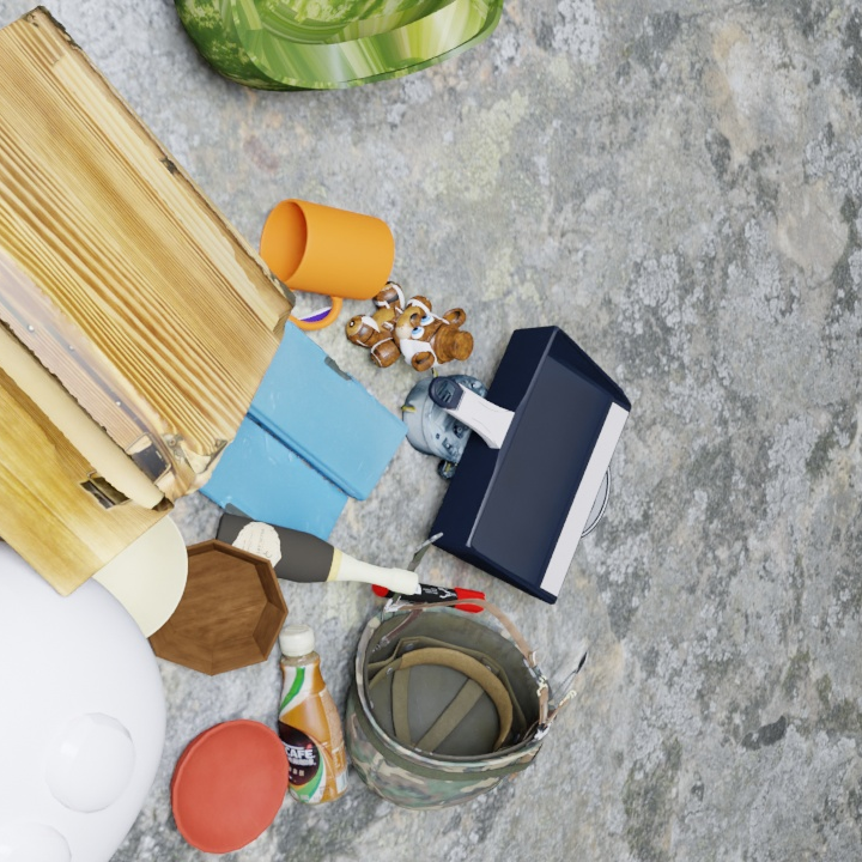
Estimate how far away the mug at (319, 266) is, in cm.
99.4
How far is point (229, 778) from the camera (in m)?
0.98
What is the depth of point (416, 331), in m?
1.00
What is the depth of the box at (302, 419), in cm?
100.2
